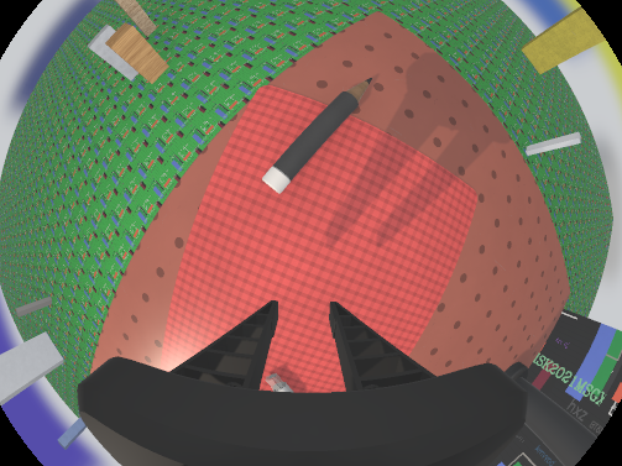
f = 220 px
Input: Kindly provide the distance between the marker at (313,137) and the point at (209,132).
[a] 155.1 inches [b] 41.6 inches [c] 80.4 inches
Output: b
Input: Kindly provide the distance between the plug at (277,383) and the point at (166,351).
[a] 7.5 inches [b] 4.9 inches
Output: b
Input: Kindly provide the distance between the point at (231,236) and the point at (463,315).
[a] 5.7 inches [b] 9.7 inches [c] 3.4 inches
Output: b
